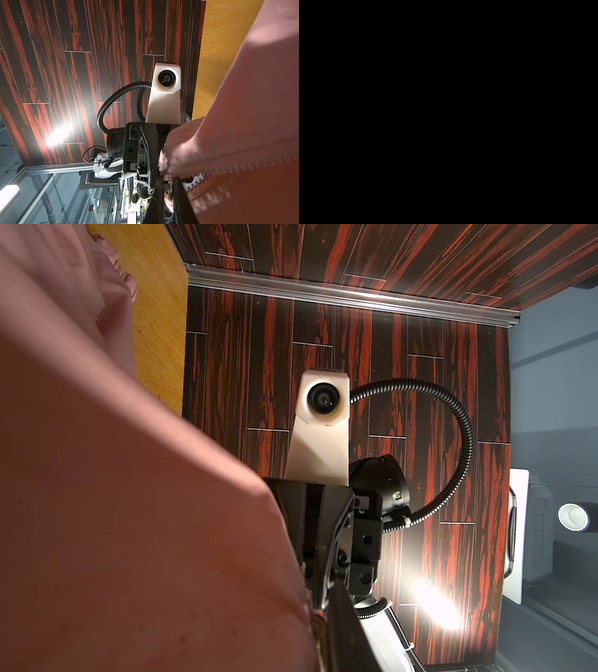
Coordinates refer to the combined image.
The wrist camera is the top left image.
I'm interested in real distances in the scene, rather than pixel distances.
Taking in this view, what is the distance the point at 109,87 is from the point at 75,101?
7.19 inches

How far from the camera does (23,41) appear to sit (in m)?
0.626

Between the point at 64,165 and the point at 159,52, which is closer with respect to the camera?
the point at 159,52

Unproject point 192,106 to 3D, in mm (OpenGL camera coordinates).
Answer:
(259, 31, -777)

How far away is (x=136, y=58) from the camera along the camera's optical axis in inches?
26.20

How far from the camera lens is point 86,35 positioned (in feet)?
2.035

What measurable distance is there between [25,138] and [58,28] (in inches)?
22.10

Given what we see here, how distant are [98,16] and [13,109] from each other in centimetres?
58.4

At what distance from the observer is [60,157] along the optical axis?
34.17 inches

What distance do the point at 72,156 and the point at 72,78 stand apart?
1.440ft

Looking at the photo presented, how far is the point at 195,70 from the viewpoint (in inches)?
27.47

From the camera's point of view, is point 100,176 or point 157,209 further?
point 100,176

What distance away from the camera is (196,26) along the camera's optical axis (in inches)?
24.21

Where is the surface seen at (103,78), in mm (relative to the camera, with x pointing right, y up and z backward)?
(-221, 154, -696)

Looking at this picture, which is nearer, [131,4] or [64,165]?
[131,4]

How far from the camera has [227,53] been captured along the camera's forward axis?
15.40 inches

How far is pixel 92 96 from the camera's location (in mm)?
731
